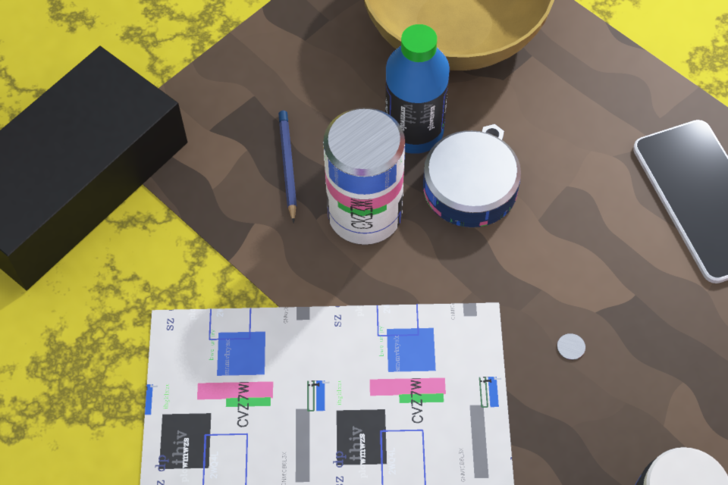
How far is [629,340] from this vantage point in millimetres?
1038

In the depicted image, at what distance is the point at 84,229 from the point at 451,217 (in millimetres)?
322

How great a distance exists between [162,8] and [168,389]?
404 millimetres

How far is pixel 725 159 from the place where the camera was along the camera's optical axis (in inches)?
43.86

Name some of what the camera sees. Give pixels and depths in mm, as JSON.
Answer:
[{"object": "box", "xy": [79, 160], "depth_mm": 1051}, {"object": "can", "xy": [364, 175], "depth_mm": 979}]

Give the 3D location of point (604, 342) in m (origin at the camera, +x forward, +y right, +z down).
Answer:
(1.037, 0.203, 0.085)

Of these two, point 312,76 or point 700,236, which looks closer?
point 700,236

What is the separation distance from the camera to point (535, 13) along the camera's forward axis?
116.7 cm

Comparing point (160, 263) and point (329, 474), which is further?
point (160, 263)

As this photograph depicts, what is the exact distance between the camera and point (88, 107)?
3.536 ft

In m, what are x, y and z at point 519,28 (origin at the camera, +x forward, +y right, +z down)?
(1.177, 0.149, -0.205)

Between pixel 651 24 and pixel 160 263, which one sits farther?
pixel 651 24

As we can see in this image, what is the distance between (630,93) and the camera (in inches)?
45.67

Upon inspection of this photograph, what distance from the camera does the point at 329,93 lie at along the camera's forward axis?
1162mm

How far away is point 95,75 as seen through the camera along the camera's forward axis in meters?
1.094

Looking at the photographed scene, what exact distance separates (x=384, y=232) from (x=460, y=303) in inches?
3.56

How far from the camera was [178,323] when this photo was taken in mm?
1047

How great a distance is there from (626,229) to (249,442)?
380 millimetres
